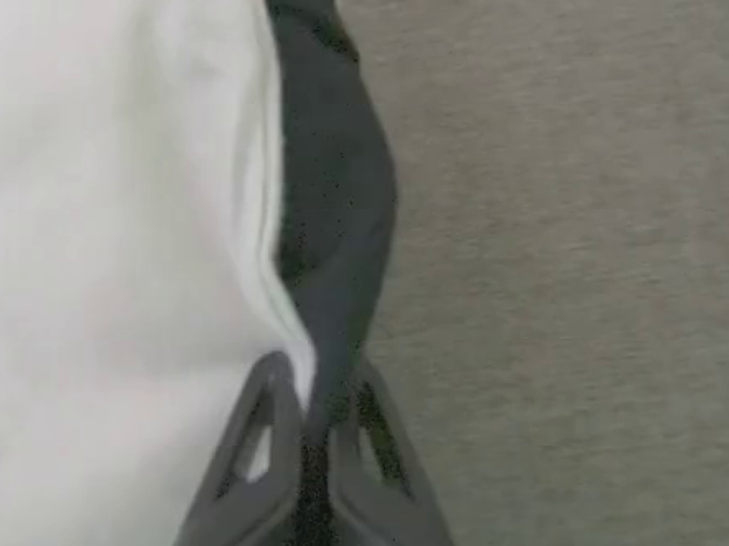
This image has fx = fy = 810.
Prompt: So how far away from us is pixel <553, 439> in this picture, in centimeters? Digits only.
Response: 14.7

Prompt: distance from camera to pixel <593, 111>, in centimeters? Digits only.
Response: 17.2

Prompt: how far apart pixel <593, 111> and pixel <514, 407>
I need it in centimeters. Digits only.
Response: 6.6

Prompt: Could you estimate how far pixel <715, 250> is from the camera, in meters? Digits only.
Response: 0.160

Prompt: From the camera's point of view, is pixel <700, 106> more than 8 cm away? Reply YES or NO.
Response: YES

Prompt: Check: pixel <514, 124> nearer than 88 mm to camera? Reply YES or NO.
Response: NO

